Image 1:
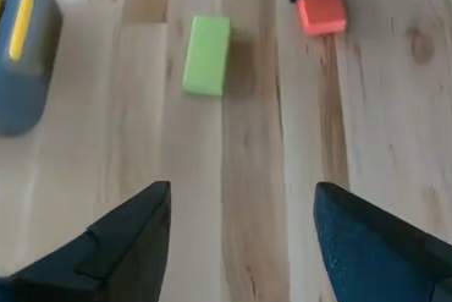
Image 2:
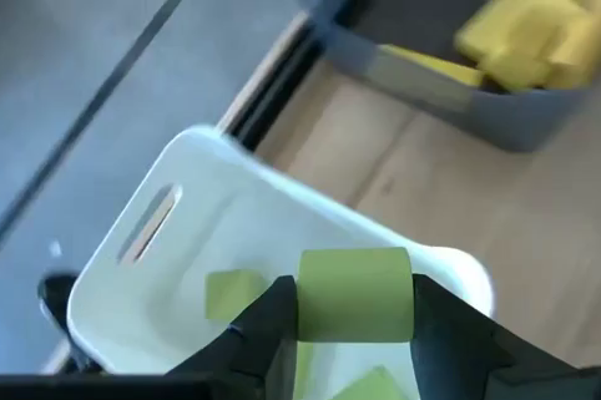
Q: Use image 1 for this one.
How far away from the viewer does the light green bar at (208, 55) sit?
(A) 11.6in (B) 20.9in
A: A
